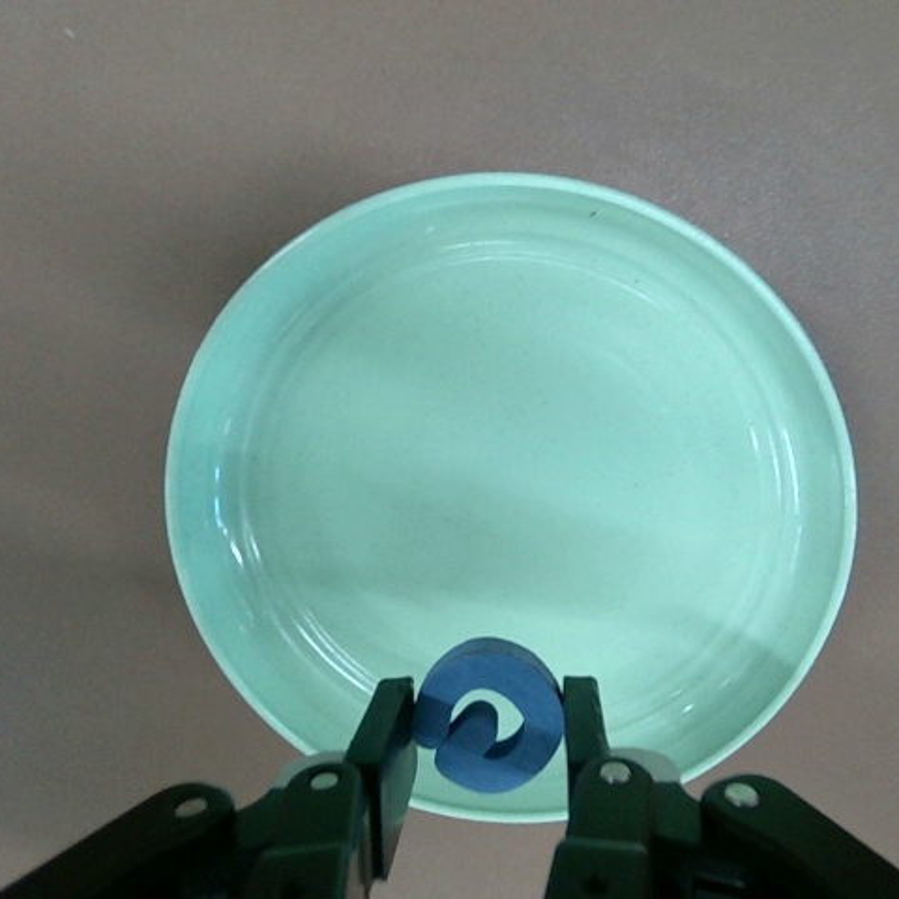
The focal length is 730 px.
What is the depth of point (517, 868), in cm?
26.8
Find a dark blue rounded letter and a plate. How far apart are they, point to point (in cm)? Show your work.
Dark blue rounded letter: pixel (484, 720), depth ~ 15.0 cm
Plate: pixel (512, 469), depth ~ 22.4 cm
Gap in the image plane ~ 5.1 cm
Depth gap = 22.4 - 15.0 = 7.4 cm
Straight-line distance = sqrt(gap in the image plane**2 + depth gap**2) = sqrt(5.1**2 + 7.4**2) = 9.0 cm
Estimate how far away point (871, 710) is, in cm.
24.5
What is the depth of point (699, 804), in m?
0.113
